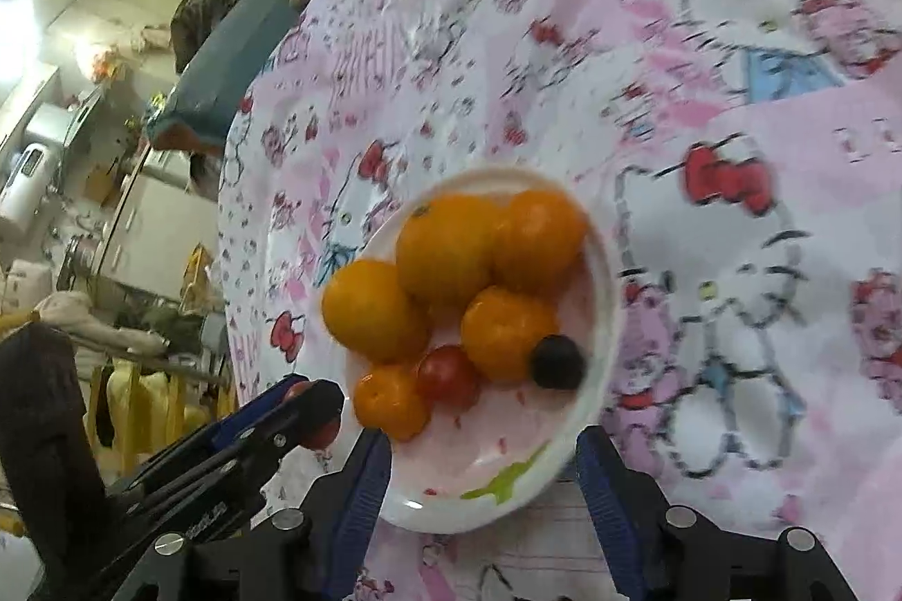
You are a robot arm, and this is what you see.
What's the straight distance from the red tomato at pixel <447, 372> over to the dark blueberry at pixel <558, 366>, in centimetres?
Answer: 6.4 cm
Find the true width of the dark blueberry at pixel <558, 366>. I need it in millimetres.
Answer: 23 mm
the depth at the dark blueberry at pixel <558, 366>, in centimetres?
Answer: 16.9 cm
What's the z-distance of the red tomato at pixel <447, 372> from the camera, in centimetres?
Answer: 21.0 cm
